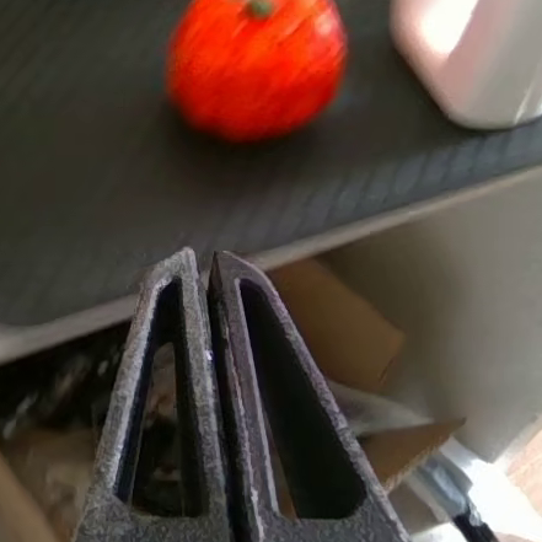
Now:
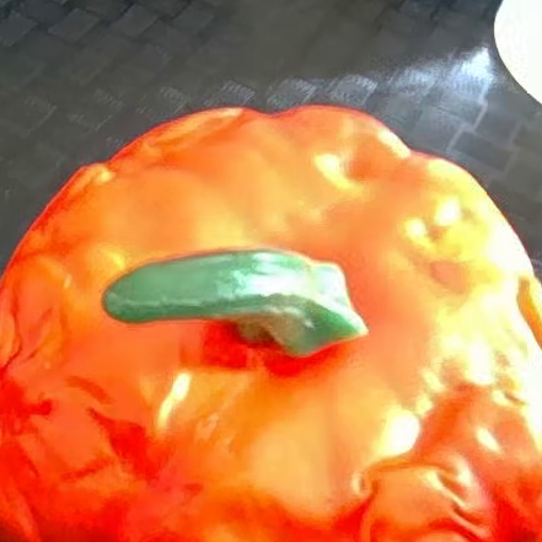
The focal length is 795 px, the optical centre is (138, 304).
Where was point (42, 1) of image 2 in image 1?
out of view
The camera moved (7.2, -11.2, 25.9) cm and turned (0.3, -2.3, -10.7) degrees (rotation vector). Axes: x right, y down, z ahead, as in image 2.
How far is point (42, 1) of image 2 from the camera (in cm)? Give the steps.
Same point in image 1: out of view, so can't triangulate
Depth by eye ≈ 19.3 cm
